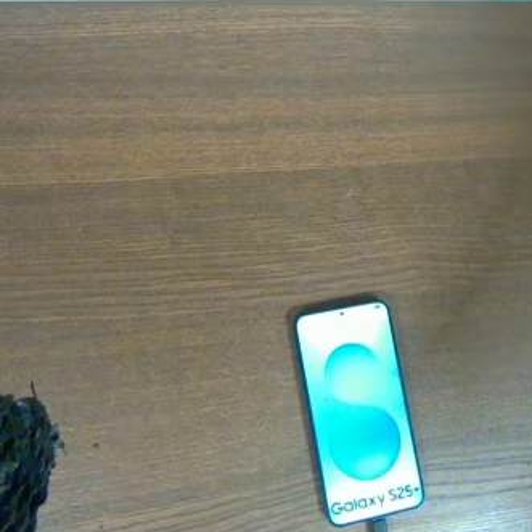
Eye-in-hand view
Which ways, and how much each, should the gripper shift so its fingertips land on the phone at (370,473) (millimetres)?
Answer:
right by 46 mm, down by 253 mm, forward by 206 mm
